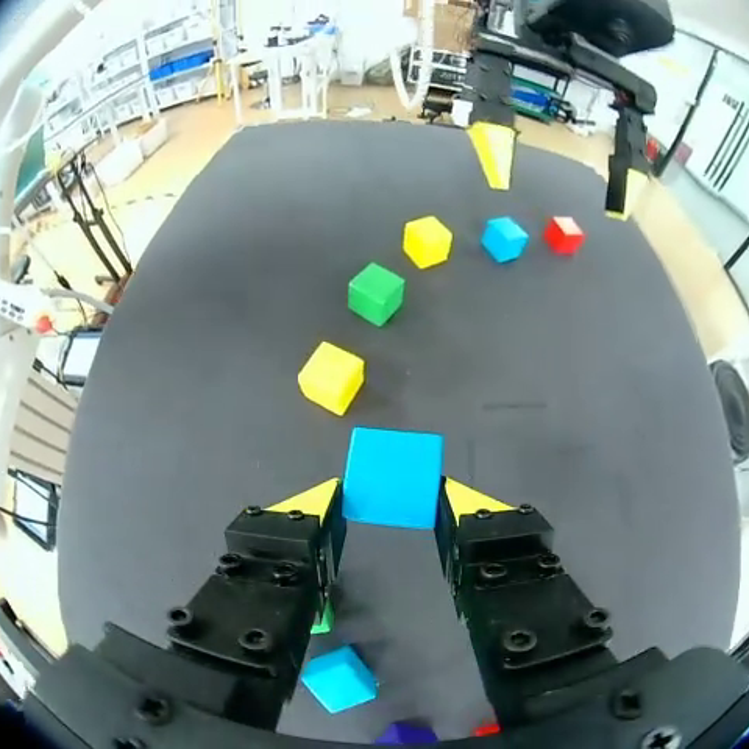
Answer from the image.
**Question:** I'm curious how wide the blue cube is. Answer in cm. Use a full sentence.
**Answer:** Width-wise, the blue cube comes in at 3.0 cm.

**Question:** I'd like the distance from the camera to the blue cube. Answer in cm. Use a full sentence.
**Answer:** The estimated depth of the blue cube from the camera is 10.0 cm.

